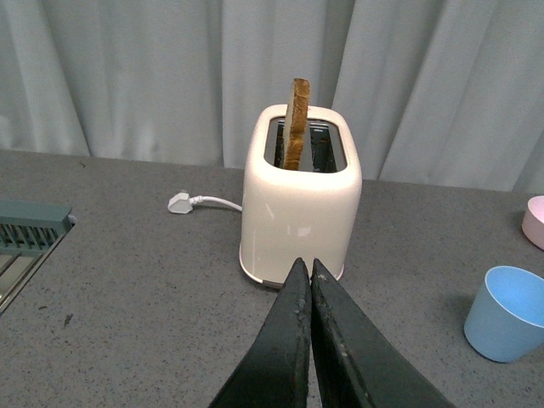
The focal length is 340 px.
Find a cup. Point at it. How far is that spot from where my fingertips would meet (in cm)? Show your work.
Where the fingertips would meet: pixel (305, 270), depth ~ 10.2 cm
Cup: pixel (505, 320), depth ~ 32.8 cm
Forward = object depth - fingertip depth = 32.8 - 10.2 = 22.6 cm
Right of the fingertips ~ 21.8 cm
Down from the fingertips ~ 9.1 cm
Distance = sqrt(forward**2 + right**2 + down**2) = sqrt(22.6**2 + 21.8**2 + 9.1**2) = 32.7 cm
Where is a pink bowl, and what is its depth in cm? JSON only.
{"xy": [533, 220], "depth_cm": 53.4}
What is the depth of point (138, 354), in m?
0.353
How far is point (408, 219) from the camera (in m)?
0.574
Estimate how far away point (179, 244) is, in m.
0.491
